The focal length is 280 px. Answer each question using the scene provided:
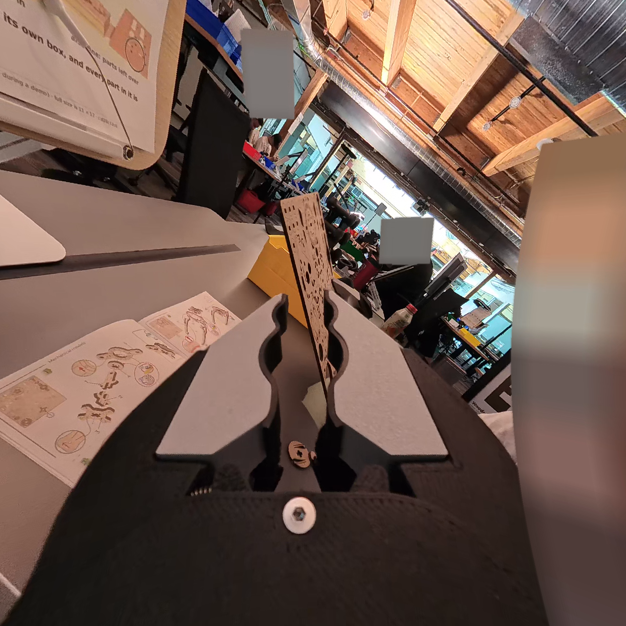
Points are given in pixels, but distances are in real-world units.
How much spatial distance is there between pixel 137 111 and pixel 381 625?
14.48 inches

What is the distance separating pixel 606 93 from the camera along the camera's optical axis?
1.934m

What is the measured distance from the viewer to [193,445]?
0.213ft

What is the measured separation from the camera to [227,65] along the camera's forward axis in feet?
6.495

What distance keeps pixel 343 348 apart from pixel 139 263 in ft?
1.287

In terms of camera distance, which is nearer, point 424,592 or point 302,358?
point 424,592

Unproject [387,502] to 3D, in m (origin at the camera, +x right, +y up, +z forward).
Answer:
(0.014, -0.035, 0.051)

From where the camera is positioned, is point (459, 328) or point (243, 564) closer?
point (243, 564)

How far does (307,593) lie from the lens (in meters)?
0.041

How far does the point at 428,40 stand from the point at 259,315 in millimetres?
5690

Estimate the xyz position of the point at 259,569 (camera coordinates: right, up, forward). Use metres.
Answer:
(-0.008, -0.040, 0.043)

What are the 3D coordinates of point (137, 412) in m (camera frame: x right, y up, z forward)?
(-0.046, -0.026, 0.072)

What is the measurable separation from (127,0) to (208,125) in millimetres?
724

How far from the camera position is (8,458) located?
0.513 ft

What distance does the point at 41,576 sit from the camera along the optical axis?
0.045 m

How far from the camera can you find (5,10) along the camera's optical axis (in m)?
0.164

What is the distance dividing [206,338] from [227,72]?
2502 mm

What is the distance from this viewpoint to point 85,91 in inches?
8.51

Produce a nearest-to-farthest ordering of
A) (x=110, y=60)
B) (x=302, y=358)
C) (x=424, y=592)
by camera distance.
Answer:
(x=424, y=592) → (x=110, y=60) → (x=302, y=358)

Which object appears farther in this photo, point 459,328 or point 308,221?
point 459,328

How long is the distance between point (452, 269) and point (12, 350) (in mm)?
2057

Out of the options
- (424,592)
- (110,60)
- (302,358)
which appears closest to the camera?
(424,592)

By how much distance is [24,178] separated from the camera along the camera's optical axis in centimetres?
35.9
